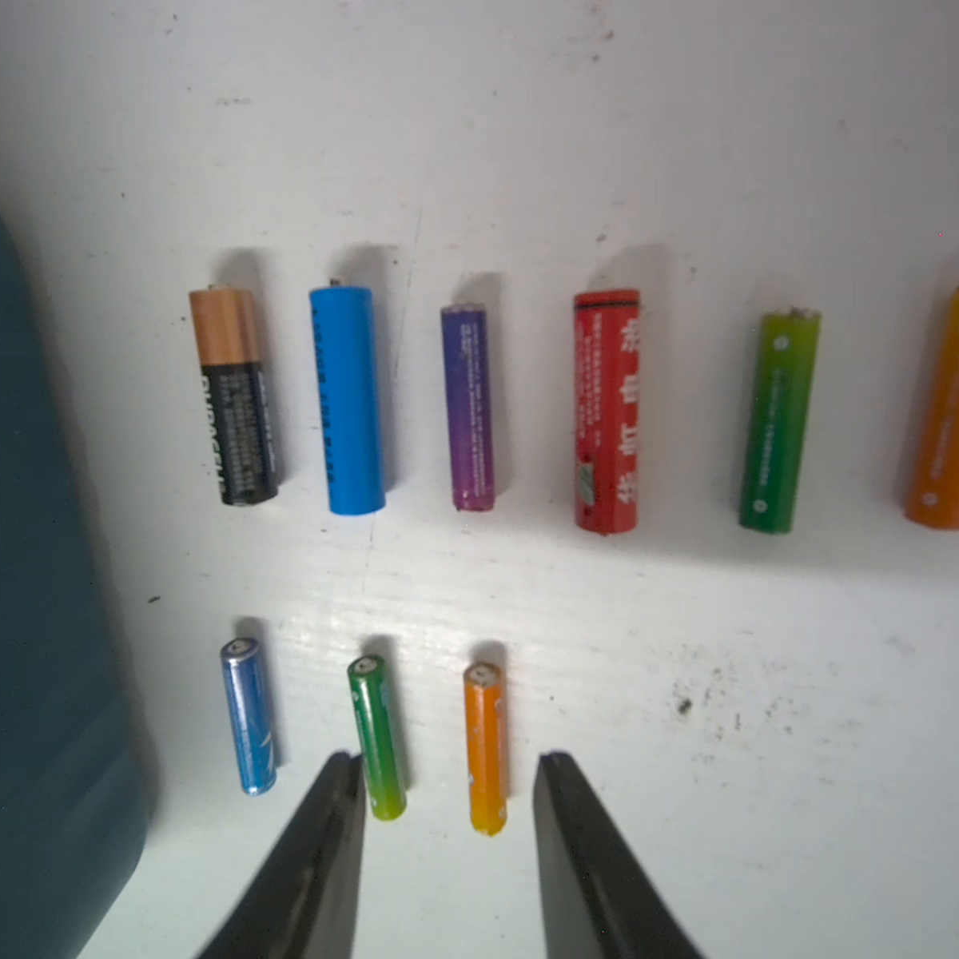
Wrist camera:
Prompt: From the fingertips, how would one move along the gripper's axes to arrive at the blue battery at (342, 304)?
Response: Left by 2.1 cm, up by 6.7 cm, forward by 5.7 cm

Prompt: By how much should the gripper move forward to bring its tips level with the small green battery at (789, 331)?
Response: Roughly 4.3 cm

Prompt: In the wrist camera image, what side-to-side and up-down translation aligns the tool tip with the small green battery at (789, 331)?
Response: Right by 6.8 cm, up by 6.5 cm

